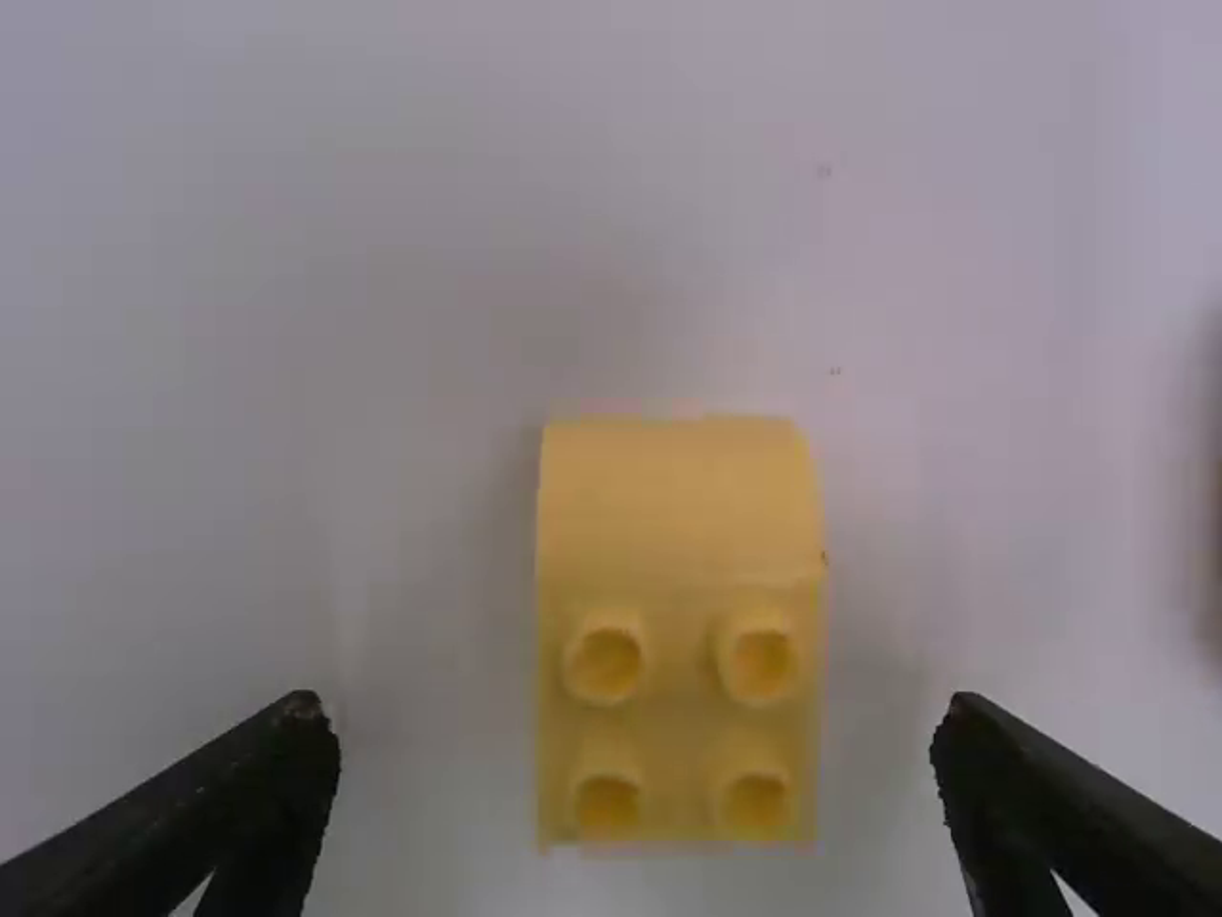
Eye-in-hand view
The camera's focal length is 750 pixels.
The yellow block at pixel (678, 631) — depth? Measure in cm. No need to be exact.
7 centimetres
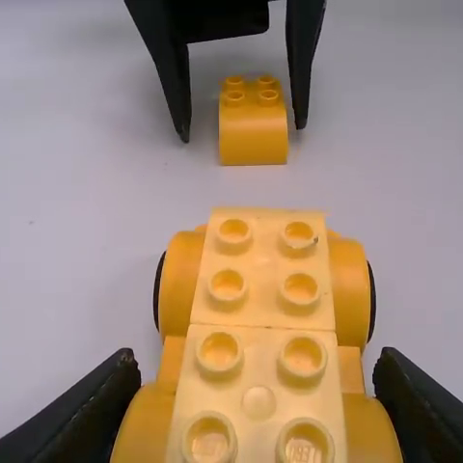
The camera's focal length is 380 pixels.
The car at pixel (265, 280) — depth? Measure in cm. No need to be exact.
9 centimetres
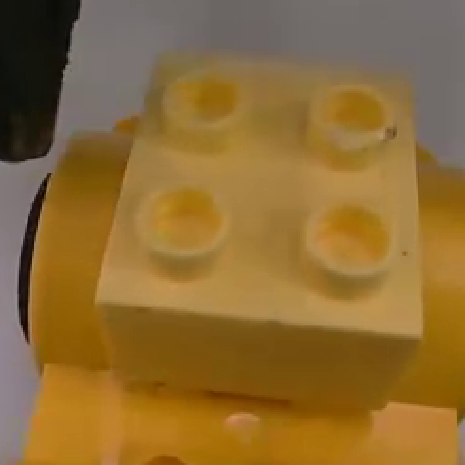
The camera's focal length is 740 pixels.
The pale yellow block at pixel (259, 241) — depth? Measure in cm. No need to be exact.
8 centimetres
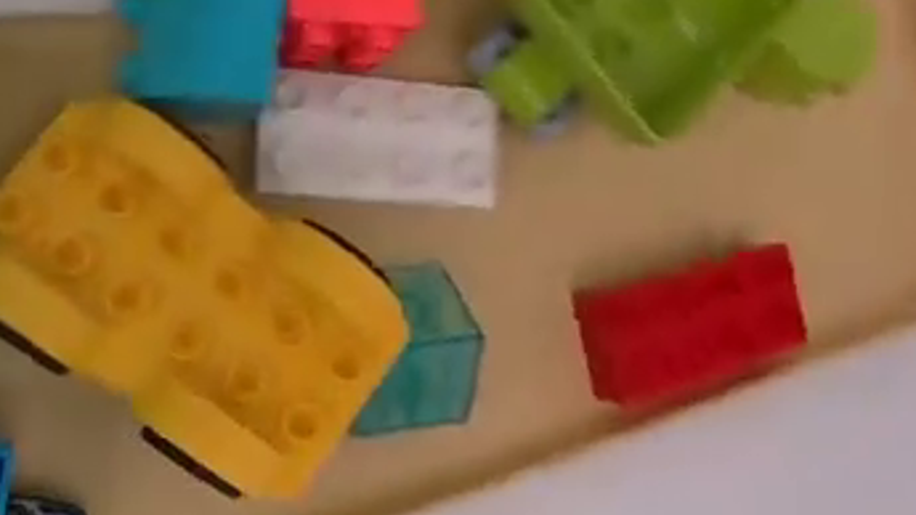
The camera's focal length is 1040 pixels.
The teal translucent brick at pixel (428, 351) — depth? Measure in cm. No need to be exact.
26 centimetres
